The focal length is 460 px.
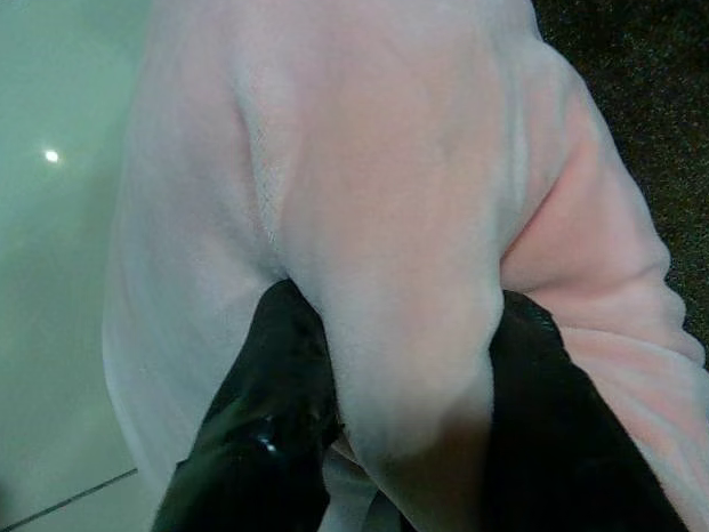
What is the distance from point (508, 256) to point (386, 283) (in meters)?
0.05

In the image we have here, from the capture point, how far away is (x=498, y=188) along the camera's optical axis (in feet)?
0.24

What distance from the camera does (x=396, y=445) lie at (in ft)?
0.20

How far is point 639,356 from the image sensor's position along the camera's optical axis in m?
0.10

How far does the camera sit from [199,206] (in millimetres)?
101

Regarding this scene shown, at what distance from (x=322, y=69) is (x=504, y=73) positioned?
0.108 ft

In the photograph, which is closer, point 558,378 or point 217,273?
point 558,378

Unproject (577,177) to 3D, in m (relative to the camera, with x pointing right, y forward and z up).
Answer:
(0.050, 0.102, 0.020)

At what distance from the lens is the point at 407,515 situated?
66 millimetres

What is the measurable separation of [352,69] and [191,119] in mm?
41

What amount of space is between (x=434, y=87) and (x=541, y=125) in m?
0.03

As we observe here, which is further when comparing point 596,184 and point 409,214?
point 596,184

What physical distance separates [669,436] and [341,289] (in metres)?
0.08

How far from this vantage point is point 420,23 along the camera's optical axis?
7.7 centimetres

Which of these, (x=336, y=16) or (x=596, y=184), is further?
(x=596, y=184)

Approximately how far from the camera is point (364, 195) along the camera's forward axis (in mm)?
68

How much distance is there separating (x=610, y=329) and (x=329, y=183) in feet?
0.26

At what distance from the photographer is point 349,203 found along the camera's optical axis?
0.07 meters

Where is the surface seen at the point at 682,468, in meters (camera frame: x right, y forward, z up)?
(0.065, 0.092, -0.040)

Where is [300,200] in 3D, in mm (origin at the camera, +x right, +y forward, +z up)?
(-8, 73, 10)

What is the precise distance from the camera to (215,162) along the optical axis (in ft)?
0.30
